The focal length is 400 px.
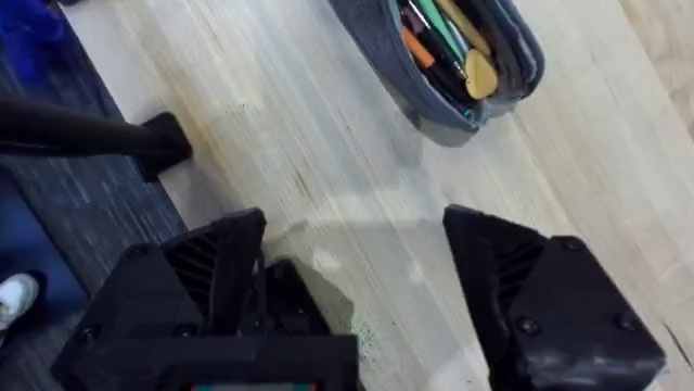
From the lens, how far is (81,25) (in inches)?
14.31

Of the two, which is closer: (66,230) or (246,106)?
(246,106)

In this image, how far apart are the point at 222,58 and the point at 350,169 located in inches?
6.15

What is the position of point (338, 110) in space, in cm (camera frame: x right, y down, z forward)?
(-1.2, -7.3, 36.6)

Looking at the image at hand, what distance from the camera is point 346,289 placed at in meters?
0.370

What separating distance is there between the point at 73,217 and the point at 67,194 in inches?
2.88

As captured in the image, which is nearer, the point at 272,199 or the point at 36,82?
the point at 272,199

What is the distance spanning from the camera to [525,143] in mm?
367

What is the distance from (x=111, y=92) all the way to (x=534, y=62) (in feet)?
1.192

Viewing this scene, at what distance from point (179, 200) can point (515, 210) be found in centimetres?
31.2

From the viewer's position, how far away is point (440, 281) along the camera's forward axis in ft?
1.213

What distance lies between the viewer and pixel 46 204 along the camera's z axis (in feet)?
4.067

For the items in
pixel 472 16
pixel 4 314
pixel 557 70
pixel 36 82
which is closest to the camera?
pixel 472 16

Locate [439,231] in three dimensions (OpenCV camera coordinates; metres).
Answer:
(0.082, 0.039, 0.369)

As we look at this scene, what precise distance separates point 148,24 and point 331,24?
0.552ft

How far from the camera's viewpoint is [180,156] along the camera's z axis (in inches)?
14.09

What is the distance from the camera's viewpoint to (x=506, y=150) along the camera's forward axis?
0.367m

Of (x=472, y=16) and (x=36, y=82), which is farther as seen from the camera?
(x=36, y=82)

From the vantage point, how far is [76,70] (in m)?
1.189

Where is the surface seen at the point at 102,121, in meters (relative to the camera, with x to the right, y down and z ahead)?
(-0.168, -0.046, 0.267)

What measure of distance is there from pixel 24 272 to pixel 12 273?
0.118ft

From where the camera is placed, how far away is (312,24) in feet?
1.194

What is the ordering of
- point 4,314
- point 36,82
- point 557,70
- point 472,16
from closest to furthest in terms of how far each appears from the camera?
point 472,16 < point 557,70 < point 4,314 < point 36,82
